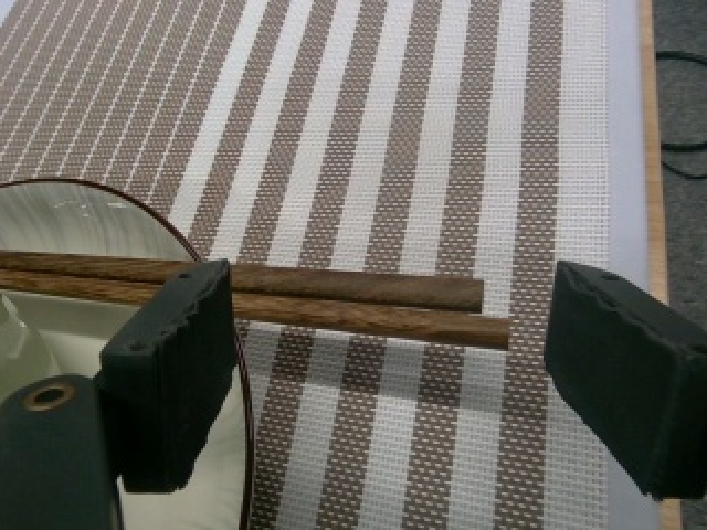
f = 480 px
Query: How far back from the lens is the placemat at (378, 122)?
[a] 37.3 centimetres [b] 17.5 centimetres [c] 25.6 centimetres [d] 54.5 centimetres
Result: b
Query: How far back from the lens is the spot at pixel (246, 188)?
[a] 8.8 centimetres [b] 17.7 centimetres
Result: b
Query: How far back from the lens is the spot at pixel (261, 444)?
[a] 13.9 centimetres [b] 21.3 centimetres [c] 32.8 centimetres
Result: a
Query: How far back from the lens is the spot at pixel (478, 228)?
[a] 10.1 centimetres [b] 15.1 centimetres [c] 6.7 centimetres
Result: b
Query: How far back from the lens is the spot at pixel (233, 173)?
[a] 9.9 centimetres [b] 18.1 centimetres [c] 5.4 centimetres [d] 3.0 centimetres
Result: b
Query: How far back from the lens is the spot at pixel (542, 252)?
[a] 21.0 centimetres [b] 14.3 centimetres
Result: b
